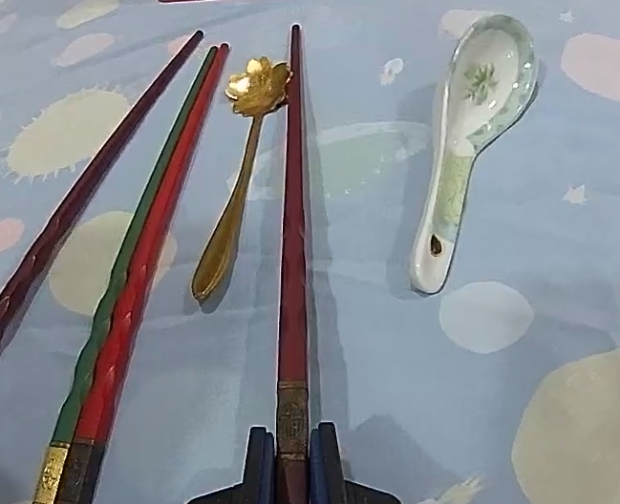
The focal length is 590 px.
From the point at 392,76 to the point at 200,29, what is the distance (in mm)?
118

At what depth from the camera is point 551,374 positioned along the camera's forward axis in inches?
5.46

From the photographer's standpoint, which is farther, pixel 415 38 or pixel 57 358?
pixel 415 38

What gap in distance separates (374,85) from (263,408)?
14.2 centimetres

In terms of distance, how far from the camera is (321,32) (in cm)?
26.9

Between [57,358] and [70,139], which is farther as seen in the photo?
[70,139]

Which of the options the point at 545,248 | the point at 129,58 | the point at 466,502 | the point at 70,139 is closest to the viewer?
the point at 466,502

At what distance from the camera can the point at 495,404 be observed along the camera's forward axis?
0.136 meters

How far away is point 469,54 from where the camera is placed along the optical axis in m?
0.200

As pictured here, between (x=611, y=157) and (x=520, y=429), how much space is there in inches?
4.27

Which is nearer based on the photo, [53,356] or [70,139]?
[53,356]

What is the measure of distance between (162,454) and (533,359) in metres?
0.098

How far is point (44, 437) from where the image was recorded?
15.1 cm

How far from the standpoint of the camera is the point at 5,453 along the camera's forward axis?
0.149 m

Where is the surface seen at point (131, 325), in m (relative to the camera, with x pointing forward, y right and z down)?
(0.169, -0.053, 0.021)

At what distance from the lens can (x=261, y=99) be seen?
22.9 centimetres

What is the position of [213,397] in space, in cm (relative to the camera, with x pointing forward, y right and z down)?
(15.2, -2.5, 3.8)

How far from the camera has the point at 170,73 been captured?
265 millimetres

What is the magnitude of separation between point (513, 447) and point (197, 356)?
0.088m

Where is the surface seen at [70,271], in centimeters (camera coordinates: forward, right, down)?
(19.3, -8.2, 0.6)

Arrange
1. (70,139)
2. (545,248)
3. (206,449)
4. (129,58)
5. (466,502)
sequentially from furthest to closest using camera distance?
1. (129,58)
2. (70,139)
3. (545,248)
4. (206,449)
5. (466,502)

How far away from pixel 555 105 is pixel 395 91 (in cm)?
6.3

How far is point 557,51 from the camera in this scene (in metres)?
0.234
